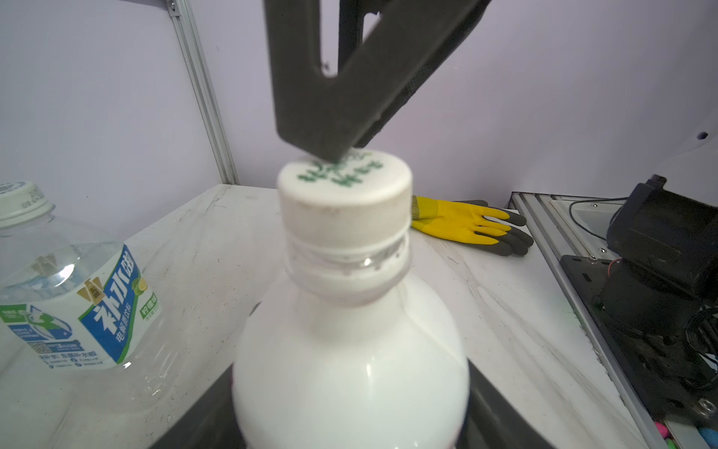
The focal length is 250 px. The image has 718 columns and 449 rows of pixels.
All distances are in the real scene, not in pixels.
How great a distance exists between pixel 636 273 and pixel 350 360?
1.093ft

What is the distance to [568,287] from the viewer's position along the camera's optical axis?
33.5 cm

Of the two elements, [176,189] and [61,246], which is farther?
[176,189]

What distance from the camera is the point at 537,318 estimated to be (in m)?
0.301

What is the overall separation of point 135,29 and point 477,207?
2.320ft

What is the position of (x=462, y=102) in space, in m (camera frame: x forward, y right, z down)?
(0.502, 0.217, -0.221)

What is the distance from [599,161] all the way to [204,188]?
0.897m

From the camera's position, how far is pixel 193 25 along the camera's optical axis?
1.804 feet

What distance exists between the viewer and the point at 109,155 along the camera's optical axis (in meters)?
0.452

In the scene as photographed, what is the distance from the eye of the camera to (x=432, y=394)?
63 millimetres

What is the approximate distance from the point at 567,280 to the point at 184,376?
18.96 inches

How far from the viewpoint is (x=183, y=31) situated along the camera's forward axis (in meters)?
0.547

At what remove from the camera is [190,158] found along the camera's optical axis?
1.999 feet

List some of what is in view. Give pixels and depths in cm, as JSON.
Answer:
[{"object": "white bottle", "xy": [350, 350], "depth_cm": 6.1}]

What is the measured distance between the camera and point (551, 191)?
1.801 feet

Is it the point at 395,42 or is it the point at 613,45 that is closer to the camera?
the point at 395,42

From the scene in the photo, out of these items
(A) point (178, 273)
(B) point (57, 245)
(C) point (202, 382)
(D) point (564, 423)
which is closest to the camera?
(B) point (57, 245)

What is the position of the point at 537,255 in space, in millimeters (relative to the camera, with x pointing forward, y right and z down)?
(393, 287, 50)
